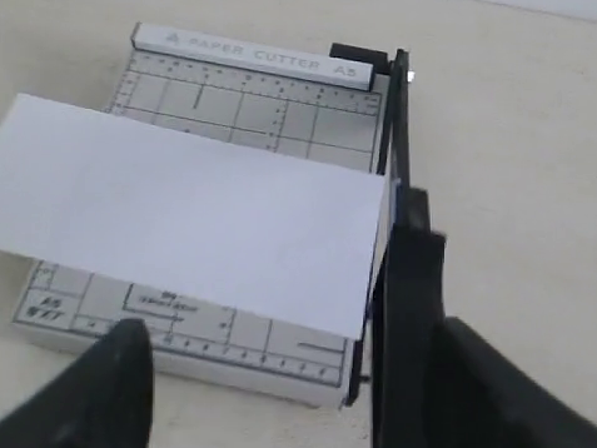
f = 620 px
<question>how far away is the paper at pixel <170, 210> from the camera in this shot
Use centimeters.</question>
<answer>35.9 centimetres</answer>
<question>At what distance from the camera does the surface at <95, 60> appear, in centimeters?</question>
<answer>46.3 centimetres</answer>
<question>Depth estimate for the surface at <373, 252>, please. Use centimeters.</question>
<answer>35.3 centimetres</answer>
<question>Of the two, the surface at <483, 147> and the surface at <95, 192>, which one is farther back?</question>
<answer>The surface at <483, 147></answer>
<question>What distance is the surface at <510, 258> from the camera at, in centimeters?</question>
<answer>39.4 centimetres</answer>
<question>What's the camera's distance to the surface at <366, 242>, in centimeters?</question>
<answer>35.4 centimetres</answer>
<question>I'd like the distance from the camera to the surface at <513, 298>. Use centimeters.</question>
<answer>38.1 centimetres</answer>
